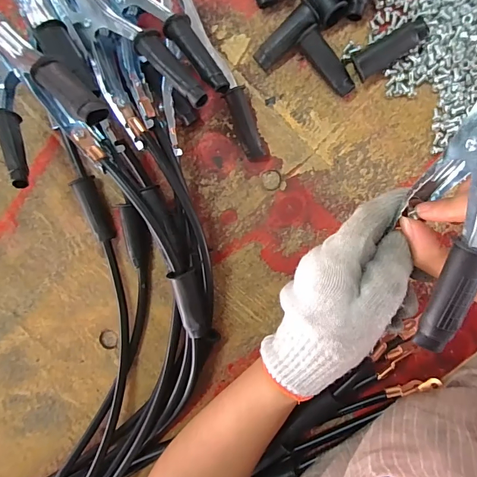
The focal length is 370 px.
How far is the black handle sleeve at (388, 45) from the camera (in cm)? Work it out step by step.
Edge pixels: (354, 69), (428, 28)
True size ≈ 7.1 cm
Size in pixels = √((428 − 354)² + (69 − 28)²) = 85 px
Distance from the camera = focal length × true size / size in pixels = 370 × 7.1 / 85 = 30.9 cm
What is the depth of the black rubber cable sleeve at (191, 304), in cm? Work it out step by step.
Edge pixels: (181, 273), (202, 338)
True size ≈ 6.0 cm
Size in pixels = √((202 − 181)² + (338 − 273)²) = 68 px
Distance from the camera = focal length × true size / size in pixels = 370 × 6.0 / 68 = 32.6 cm
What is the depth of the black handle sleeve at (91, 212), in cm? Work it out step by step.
Edge pixels: (80, 177), (110, 240)
True size ≈ 6.7 cm
Size in pixels = √((110 − 80)² + (240 − 177)²) = 70 px
Distance from the camera = focal length × true size / size in pixels = 370 × 6.7 / 70 = 35.4 cm
